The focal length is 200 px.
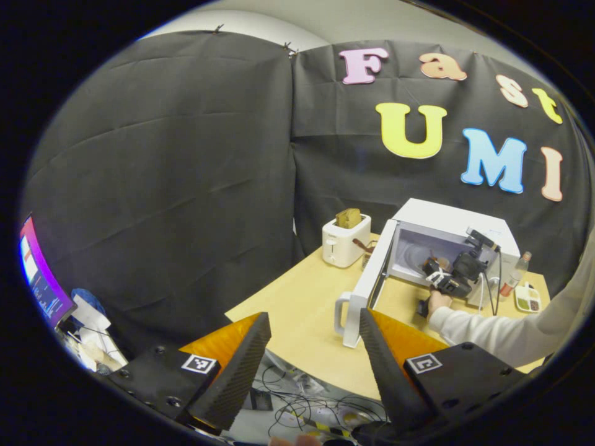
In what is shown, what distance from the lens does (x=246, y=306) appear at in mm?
573

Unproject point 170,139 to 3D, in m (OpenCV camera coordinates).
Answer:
(-0.498, -0.362, 0.583)

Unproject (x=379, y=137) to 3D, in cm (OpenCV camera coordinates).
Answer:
(37.3, -45.8, 78.8)

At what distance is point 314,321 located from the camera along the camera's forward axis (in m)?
0.503

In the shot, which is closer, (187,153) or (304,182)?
(187,153)

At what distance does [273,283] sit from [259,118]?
850 mm

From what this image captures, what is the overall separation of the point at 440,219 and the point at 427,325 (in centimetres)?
38.1

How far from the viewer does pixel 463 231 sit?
42.4 centimetres

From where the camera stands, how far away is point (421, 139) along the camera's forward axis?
0.691m

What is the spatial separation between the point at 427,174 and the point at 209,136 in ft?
3.213

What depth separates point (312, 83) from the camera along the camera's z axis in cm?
83.9

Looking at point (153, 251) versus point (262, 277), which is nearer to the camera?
point (153, 251)

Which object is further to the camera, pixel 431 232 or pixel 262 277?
pixel 262 277

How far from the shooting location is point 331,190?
3.356ft

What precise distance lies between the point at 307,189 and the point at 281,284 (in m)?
0.634

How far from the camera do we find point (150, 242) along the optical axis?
23.95 inches

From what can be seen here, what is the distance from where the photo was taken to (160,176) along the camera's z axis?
1.953 ft

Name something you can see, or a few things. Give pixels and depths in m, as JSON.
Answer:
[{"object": "wooden table", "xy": [303, 310], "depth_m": 0.552}]
